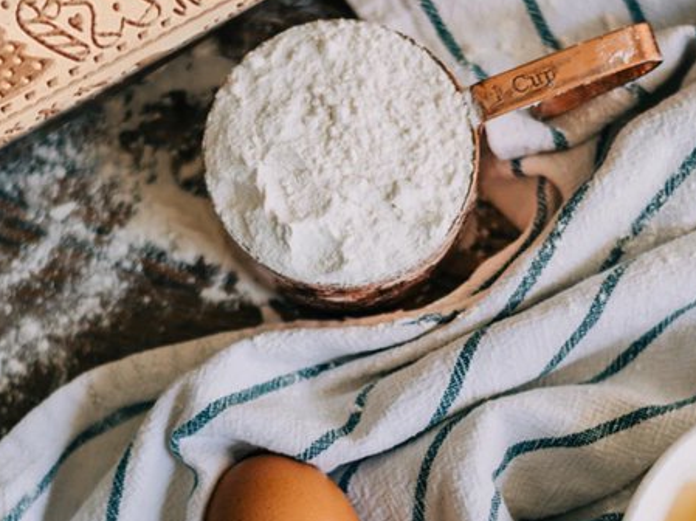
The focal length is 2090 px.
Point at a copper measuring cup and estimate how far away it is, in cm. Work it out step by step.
Pixel: (495, 101)
Opposite edges: (312, 306), (647, 24)
Size in the image = √((647 - 312)² + (306 - 24)²) = 438 px
Physical size ≈ 12.6 cm
Depth = focal length × physical size / size in the image = 2090 × 12.6 / 438 = 60.1 cm
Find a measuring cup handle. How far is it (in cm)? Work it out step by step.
Pixel: (571, 73)
Opposite edges: (478, 104), (658, 45)
Size in the image = √((658 - 478)² + (104 - 45)²) = 189 px
Physical size ≈ 5.4 cm
Depth = focal length × physical size / size in the image = 2090 × 5.4 / 189 = 59.7 cm
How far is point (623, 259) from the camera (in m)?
0.632
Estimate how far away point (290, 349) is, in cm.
62.4
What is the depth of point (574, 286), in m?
0.626
